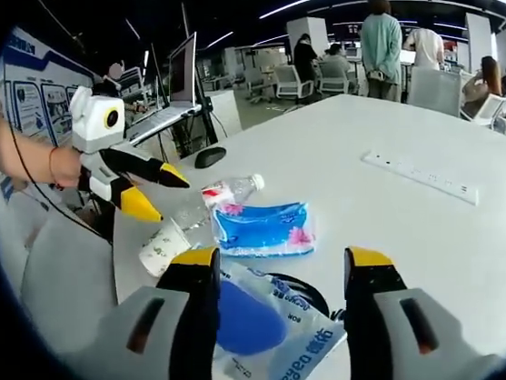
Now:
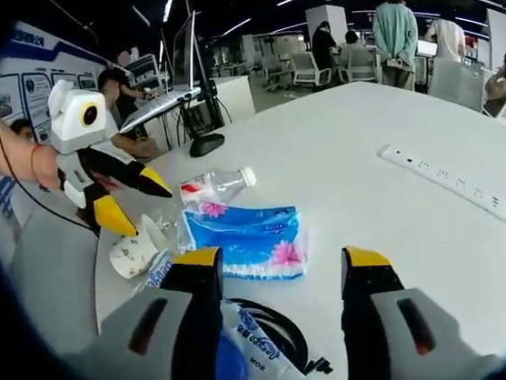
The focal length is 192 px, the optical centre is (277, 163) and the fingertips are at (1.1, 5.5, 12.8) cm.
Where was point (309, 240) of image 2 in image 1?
[315, 225]
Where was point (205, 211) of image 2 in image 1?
[227, 210]
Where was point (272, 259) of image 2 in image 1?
[287, 241]
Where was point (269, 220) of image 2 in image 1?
[284, 211]
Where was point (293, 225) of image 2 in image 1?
[303, 214]
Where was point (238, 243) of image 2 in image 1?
[259, 231]
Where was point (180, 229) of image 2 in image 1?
[213, 223]
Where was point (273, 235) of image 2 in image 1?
[286, 223]
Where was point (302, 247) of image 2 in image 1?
[310, 230]
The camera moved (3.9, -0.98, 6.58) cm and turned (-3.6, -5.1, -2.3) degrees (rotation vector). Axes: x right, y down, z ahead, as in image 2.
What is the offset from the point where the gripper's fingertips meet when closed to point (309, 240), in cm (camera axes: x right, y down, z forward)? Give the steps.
Same point in image 1: (315, 225)
Lens distortion: small
With the camera's turn undone = (315, 225) rotated by (3.6, 5.1, 2.3) degrees = (330, 215)
Disparity in y = 215 - 240 = -25 px
Pixels from centre = 215 - 163 = 52 px
Depth = (focal length * move down - pixels from centre * move ahead) / disparity = (192 * (-0.98) - 52 * 6.58) / (-25) = (-188.16 - 342.16) / (-25) = -530.32 / (-25) = 21.2 cm
Right of the camera: about 3.7 cm
Down from the camera: about 9.1 cm
From the fingertips = (right, down, depth) - fingertips = (3.7, 9.1, 21.2) - (1.1, 5.5, 12.8) = (2.6, 3.6, 8.4) cm
Would closing now pinch that exact spot? no
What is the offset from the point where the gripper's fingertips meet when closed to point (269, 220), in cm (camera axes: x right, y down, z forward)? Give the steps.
Same point in image 1: (284, 211)
Lens distortion: small
With the camera's turn undone = (284, 211) rotated by (3.6, 5.1, 2.3) degrees = (299, 199)
Disparity in x = 299 - 269 = 30 px
Pixels from centre = 299 - 277 = 22 px
Depth = (focal length * move right - pixels from centre * move ahead) / disparity = (192 * 3.9 - 22 * 6.58) / 30 = (748.8 - 144.76) / 30 = 604.04 / 30 = 20.1 cm
Right of the camera: about -0.9 cm
Down from the camera: about 6.2 cm
From the fingertips = (right, down, depth) - fingertips = (-0.9, 6.2, 20.1) - (1.1, 5.5, 12.8) = (-2.0, 0.7, 7.3) cm
Would closing now pinch that exact spot? no
